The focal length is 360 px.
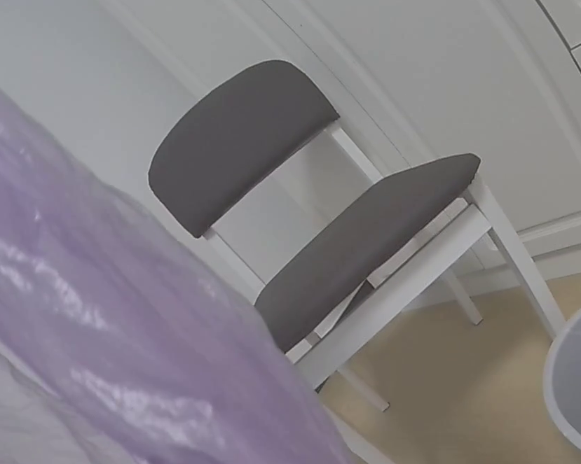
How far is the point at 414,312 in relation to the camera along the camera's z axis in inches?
43.37

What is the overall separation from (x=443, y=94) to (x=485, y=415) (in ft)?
2.037

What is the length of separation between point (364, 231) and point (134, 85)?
0.953m

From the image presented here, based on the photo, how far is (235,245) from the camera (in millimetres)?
1206

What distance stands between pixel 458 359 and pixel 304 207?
61.5 cm

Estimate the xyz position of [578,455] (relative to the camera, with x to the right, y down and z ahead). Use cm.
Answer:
(41.8, 30.7, 35.3)

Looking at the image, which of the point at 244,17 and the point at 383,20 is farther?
the point at 244,17

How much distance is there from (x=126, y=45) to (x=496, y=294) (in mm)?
1293

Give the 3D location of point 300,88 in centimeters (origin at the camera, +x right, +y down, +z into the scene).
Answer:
(1.4, -29.1, 74.4)

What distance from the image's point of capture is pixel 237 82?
754 mm

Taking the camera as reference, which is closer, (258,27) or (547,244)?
(547,244)

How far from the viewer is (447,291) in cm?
97.6

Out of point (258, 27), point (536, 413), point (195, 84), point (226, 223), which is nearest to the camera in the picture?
point (536, 413)

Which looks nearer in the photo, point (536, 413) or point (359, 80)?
point (536, 413)

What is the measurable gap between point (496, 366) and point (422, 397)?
0.636 feet

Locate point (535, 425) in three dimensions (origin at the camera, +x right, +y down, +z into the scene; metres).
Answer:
(0.406, 0.307, 0.456)

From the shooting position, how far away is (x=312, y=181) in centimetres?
102.2

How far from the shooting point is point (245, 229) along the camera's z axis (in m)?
1.249

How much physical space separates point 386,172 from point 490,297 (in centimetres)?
42.5

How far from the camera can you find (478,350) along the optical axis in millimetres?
726

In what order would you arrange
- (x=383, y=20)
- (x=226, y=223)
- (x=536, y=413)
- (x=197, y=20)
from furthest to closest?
(x=226, y=223)
(x=197, y=20)
(x=383, y=20)
(x=536, y=413)

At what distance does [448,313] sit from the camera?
950 millimetres

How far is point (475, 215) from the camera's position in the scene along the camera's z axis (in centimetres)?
41.6
